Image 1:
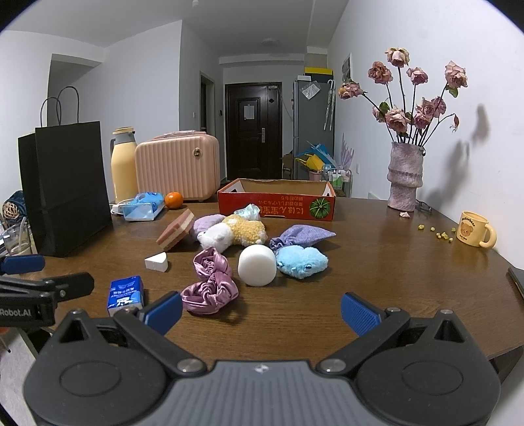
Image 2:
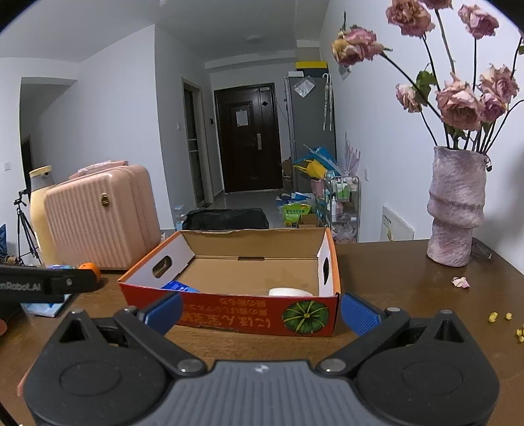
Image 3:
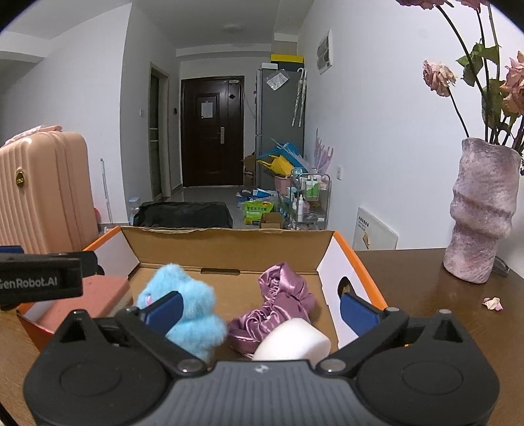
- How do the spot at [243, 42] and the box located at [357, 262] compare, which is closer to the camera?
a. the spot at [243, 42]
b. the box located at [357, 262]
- b. the box located at [357, 262]
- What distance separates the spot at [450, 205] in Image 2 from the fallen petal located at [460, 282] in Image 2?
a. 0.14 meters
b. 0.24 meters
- a. 0.14 meters
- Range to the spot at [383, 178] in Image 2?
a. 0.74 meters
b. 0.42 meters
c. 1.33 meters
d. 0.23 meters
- c. 1.33 meters
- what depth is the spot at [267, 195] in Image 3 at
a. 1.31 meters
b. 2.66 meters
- b. 2.66 meters
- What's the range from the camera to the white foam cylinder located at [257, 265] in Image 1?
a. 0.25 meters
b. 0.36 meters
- b. 0.36 meters
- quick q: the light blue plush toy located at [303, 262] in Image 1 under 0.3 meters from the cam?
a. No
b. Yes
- a. No
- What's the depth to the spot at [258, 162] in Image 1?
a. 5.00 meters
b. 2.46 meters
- a. 5.00 meters
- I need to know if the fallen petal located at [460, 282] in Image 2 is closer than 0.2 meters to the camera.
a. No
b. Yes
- a. No
